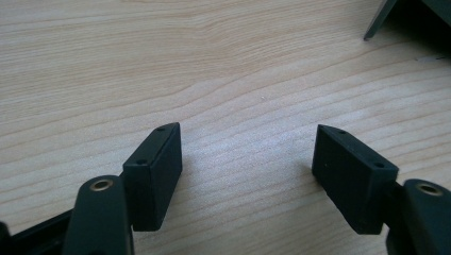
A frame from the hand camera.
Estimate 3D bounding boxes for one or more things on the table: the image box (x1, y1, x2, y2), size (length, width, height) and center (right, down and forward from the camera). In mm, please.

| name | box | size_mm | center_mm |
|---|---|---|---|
| black plastic part | [312, 125, 398, 234] | [42, 12, 36] | [47, 18, 89] |

